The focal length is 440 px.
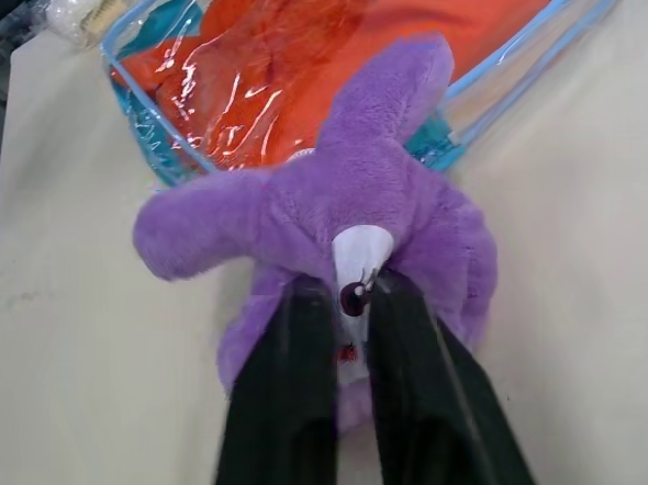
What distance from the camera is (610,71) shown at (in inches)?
6.06

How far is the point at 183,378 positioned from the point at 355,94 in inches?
4.92

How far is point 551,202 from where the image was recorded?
5.46 inches

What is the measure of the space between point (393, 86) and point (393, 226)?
0.040m

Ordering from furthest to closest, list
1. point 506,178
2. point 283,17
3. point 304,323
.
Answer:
point 283,17, point 506,178, point 304,323

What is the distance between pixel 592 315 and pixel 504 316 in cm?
2.2

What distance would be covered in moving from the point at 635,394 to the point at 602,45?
12.8 centimetres

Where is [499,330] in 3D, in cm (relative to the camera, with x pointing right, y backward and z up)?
(5.1, -12.5, -2.6)

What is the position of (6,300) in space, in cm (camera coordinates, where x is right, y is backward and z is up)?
(-18.8, -25.3, -3.4)

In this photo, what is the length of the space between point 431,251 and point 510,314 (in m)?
0.045

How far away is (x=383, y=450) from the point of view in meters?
0.073

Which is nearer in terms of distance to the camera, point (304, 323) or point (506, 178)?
point (304, 323)

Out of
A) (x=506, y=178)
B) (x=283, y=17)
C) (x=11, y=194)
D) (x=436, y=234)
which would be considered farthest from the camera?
(x=11, y=194)

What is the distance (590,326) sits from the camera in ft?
0.377

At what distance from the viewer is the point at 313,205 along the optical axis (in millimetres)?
95

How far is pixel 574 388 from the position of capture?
0.109m

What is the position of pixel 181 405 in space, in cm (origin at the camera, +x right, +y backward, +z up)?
(-5.4, -16.3, -6.2)

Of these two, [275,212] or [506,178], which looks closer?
[275,212]

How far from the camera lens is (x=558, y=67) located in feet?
0.532

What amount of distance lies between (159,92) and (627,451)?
23.2 cm

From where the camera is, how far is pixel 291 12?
217 millimetres

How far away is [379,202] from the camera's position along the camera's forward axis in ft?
0.307

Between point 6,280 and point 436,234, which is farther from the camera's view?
point 6,280
